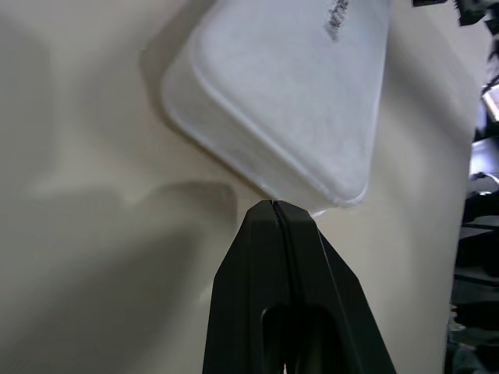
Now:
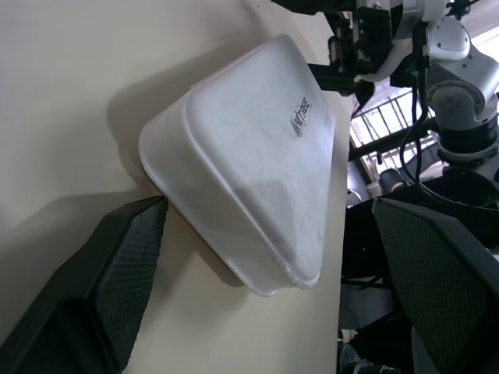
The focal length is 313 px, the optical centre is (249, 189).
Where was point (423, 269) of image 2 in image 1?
on the gripper
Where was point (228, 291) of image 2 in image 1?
hidden
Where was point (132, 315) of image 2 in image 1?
on the gripper
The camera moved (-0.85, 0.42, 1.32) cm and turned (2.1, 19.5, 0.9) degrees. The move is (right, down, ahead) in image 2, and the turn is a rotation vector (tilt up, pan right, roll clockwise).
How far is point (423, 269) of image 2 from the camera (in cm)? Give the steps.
In image 1: it moves with the camera, so can't triangulate
Estimated depth ≈ 7.5 cm
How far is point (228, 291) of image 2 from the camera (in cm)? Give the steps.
In image 1: hidden, so can't triangulate
Estimated depth ≈ 12.7 cm
